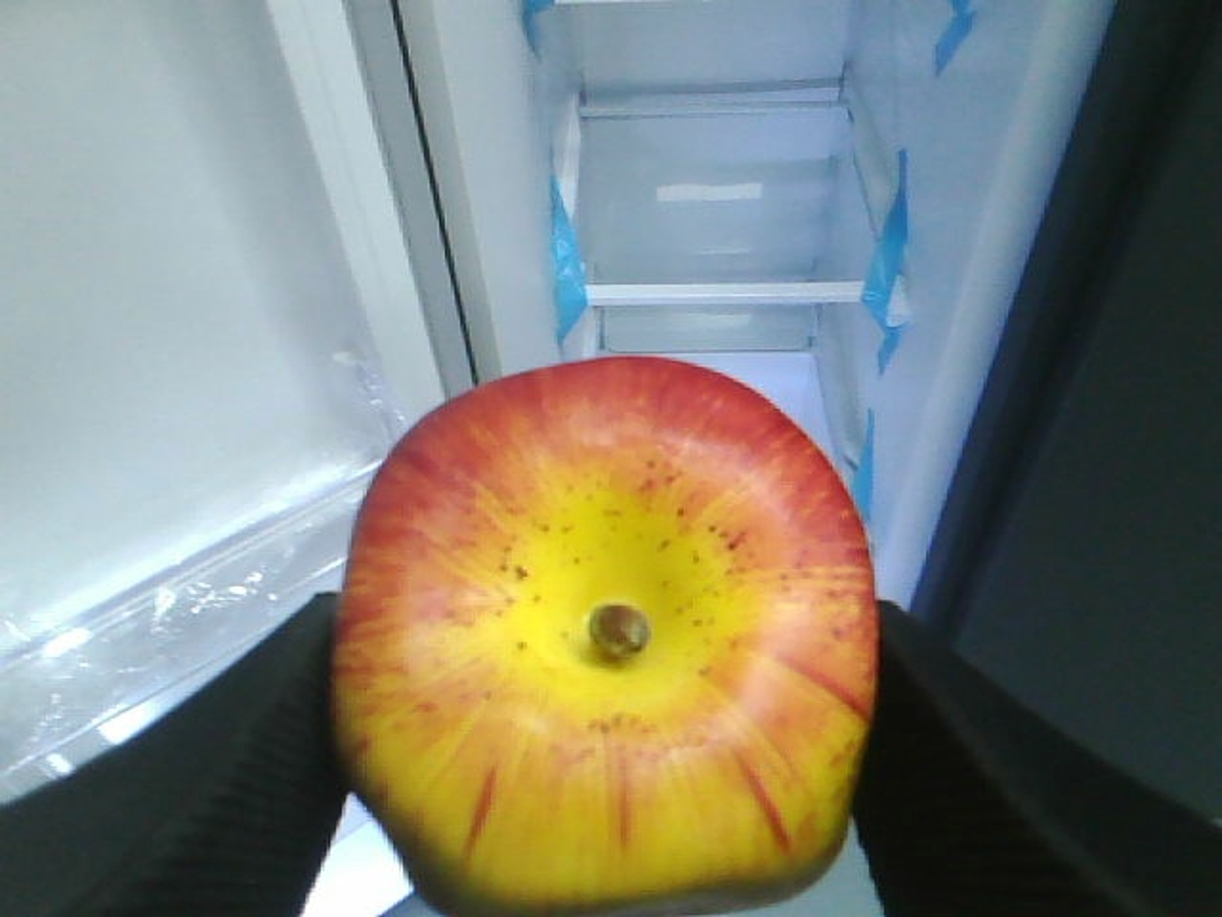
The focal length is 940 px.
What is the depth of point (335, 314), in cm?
50.5
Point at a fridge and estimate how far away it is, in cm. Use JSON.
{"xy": [711, 211], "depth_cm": 110.9}
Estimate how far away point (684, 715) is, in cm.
8.6
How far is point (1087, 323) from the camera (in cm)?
55.5
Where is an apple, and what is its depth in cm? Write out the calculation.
Location: (606, 631)
Endpoints: (337, 636), (877, 636)
Size in pixels = 877 - 337 = 540 px
Real size ≈ 5.6 cm
Distance = focal length × real size / size in pixels = 940 × 5.6 / 540 = 9.7 cm
